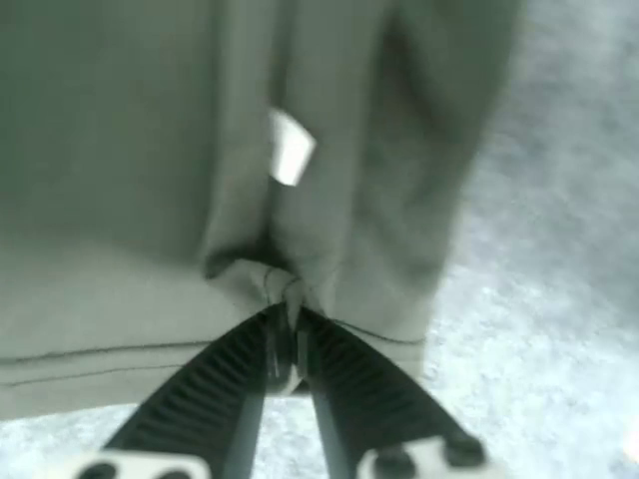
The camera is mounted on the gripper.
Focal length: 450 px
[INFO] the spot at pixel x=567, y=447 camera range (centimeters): 20.9
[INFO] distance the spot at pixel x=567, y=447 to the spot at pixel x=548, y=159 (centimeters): 14.3
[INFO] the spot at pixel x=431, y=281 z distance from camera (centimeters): 15.4
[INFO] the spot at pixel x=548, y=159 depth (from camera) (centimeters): 14.7
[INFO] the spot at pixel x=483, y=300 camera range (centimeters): 16.7
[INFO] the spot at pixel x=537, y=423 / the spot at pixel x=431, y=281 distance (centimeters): 9.8
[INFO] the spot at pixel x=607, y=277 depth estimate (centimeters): 17.0
